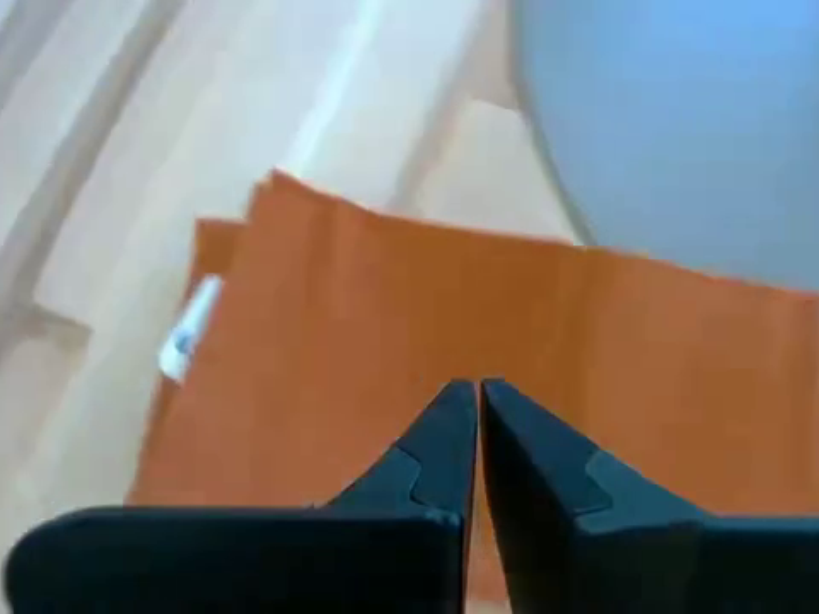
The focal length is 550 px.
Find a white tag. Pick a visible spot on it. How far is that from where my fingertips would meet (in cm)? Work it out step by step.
Where the fingertips would meet: pixel (479, 410), depth ≈ 11.0 cm
White tag: pixel (174, 357), depth ≈ 18.0 cm
Ahead = object depth - fingertip depth = 18.0 - 11.0 = 7.0 cm
Right of the fingertips ≈ -9.3 cm
Down from the fingertips ≈ -0.5 cm
Total distance = √(ahead² + right² + down²) = √(7.0² + (-9.3)² + (-0.5)²) = 11.7 cm
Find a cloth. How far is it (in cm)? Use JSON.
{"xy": [686, 364], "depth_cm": 18.1}
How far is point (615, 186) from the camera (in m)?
0.21
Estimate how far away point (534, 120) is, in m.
0.22
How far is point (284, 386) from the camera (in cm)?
17.3
